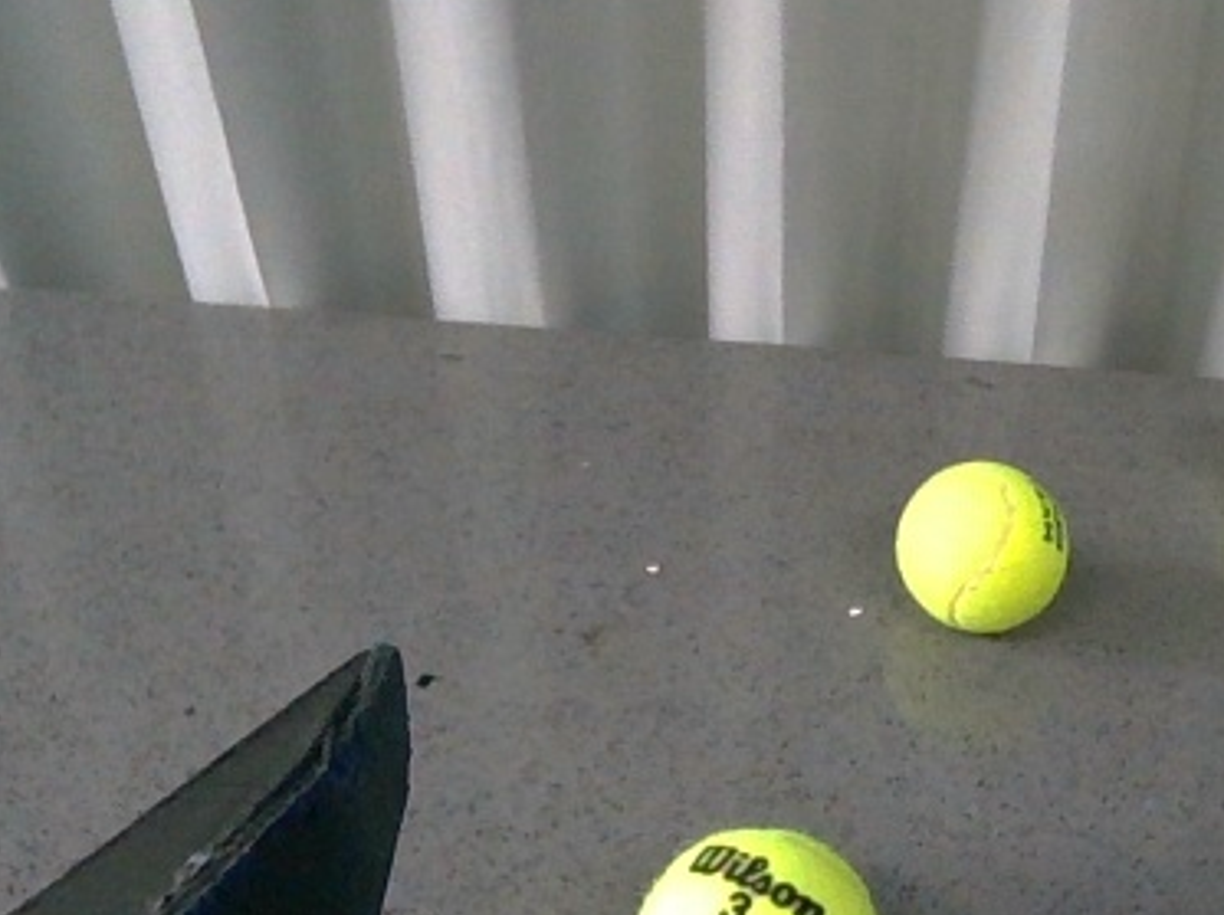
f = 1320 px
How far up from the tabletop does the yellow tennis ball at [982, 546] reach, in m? Around 0.064 m
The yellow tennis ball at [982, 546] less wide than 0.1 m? Yes
